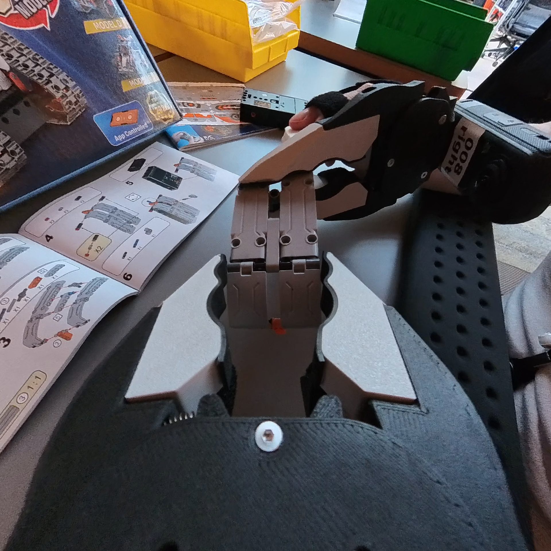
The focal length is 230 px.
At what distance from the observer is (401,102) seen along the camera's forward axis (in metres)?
0.152

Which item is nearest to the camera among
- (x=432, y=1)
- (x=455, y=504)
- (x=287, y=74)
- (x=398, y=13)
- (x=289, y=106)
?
(x=455, y=504)

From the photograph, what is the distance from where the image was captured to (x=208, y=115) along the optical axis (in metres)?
0.349

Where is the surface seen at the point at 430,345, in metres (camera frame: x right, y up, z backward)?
(0.126, -0.057, -0.187)

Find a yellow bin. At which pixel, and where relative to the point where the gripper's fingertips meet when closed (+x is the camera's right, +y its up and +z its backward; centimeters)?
(223,32), offset (-8.5, 38.8, -23.0)

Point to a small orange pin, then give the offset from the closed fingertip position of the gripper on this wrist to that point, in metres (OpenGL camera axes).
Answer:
(277, 326), offset (0.002, -0.044, 0.018)

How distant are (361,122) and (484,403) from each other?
0.716 feet

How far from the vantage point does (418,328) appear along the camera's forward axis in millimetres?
194

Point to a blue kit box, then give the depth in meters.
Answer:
(59,74), 0.192 meters

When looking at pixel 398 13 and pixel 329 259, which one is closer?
pixel 329 259

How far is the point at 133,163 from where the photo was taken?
27.1 centimetres

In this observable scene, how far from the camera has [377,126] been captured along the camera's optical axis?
0.157 metres

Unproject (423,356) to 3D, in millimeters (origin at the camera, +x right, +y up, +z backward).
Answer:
(46, -25, -71)

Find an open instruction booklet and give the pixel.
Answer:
(104, 223)

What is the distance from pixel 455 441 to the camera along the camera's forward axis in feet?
0.172

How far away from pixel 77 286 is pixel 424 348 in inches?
8.64

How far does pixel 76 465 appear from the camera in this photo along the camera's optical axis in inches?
1.95

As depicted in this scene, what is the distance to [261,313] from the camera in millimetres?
134

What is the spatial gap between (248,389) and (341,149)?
0.184 m

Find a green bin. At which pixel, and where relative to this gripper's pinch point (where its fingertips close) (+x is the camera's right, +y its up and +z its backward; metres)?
(417, 32), offset (0.328, 0.544, -0.379)

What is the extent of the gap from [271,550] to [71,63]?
1.069ft

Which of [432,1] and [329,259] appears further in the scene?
[432,1]

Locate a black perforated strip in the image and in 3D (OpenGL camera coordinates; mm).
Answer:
(453, 298), at (167, -21, -216)
